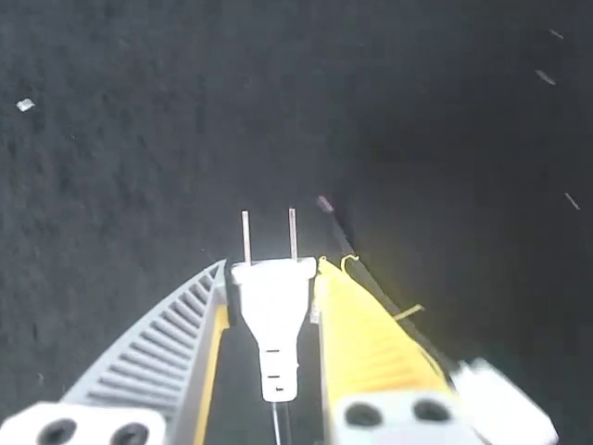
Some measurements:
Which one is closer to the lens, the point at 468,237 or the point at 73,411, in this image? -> The point at 73,411
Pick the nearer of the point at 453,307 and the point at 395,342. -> The point at 395,342
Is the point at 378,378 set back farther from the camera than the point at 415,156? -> No
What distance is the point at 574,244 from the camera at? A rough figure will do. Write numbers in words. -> Twenty-one centimetres
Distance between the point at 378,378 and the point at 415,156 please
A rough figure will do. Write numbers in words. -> Fourteen centimetres
